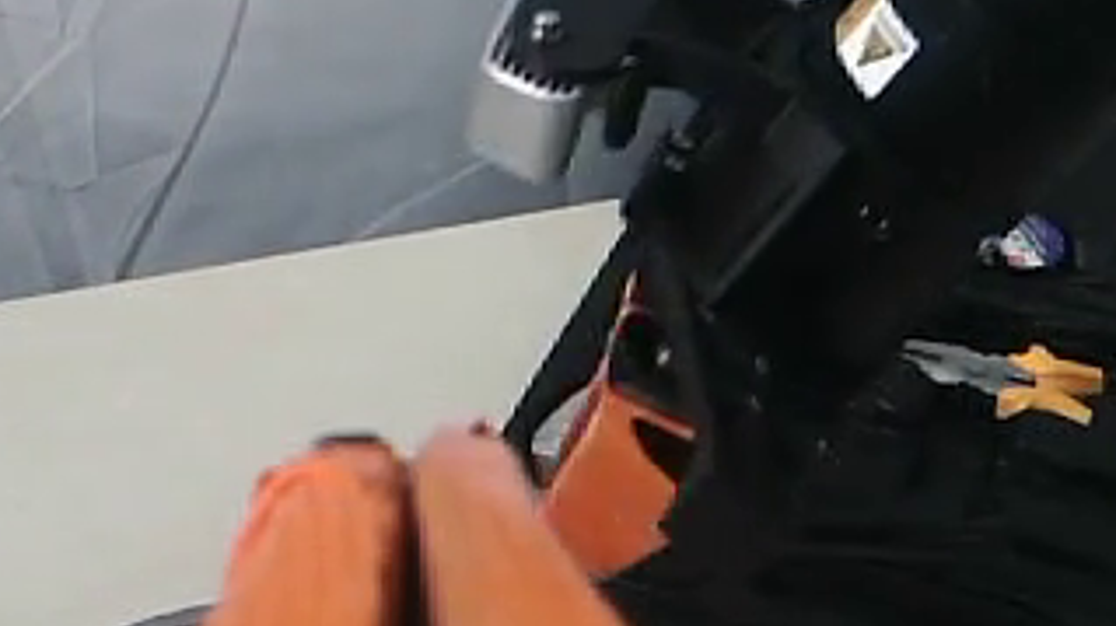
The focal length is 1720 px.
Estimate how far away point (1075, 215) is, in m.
0.760
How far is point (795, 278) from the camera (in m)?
0.417
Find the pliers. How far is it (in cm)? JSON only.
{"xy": [1033, 379], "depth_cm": 64.9}
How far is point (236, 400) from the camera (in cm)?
65.8
